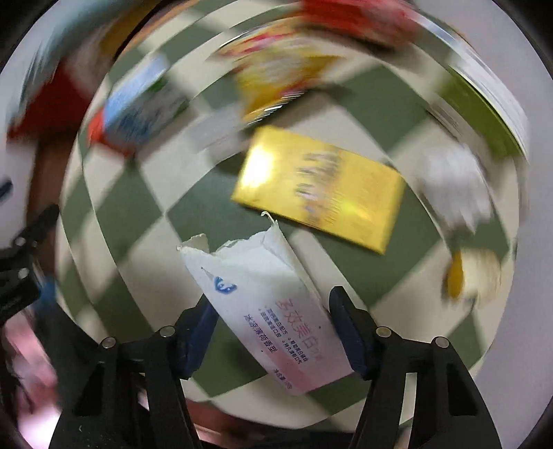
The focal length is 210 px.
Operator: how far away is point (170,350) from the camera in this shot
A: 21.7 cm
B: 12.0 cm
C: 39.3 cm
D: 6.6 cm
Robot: D
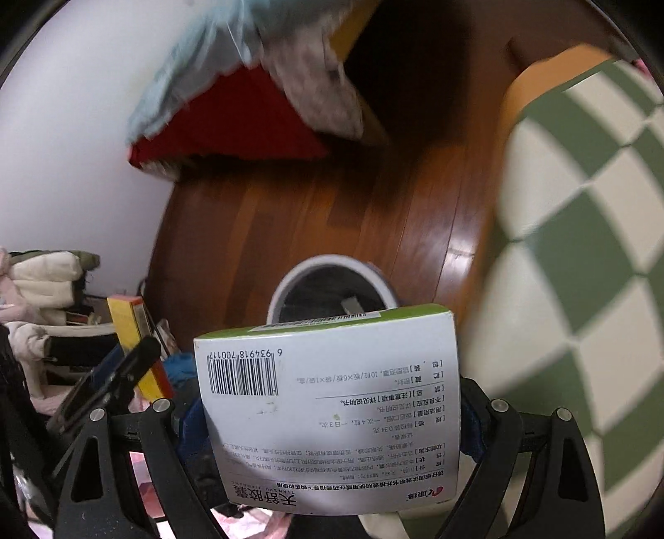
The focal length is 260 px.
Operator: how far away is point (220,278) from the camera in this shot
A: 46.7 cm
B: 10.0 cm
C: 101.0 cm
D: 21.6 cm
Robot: C
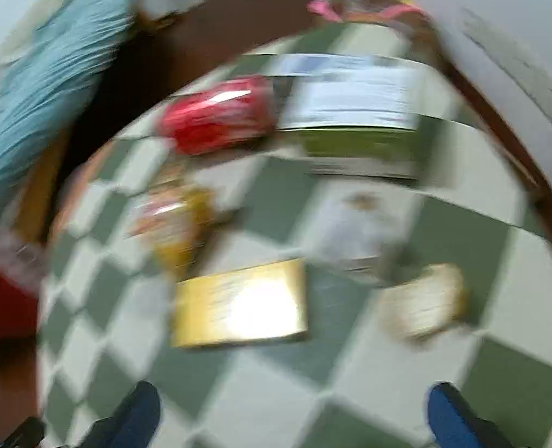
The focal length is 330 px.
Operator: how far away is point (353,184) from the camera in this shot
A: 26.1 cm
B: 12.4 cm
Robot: A
